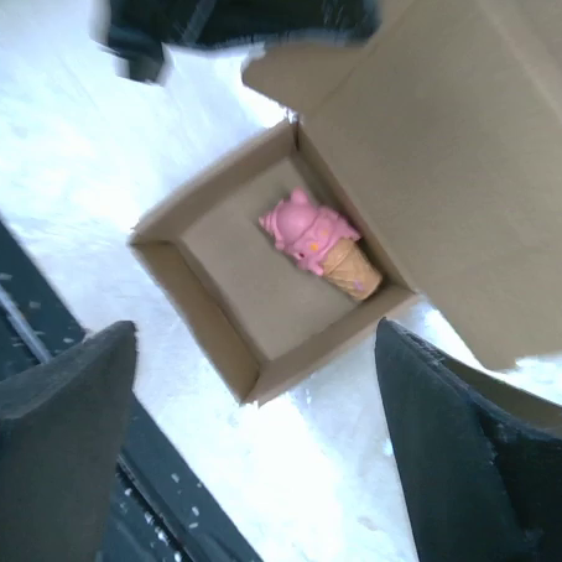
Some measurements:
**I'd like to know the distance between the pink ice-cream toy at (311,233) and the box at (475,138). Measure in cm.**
Roughly 10.6 cm in a straight line.

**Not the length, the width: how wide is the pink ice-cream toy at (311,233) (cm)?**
I'd estimate 3.4 cm.

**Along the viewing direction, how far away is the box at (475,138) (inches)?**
Depth: 7.1 in.

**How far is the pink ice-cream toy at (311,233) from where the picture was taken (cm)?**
Depth: 26.7 cm.

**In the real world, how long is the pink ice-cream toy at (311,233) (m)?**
I make the pink ice-cream toy at (311,233) about 0.073 m.

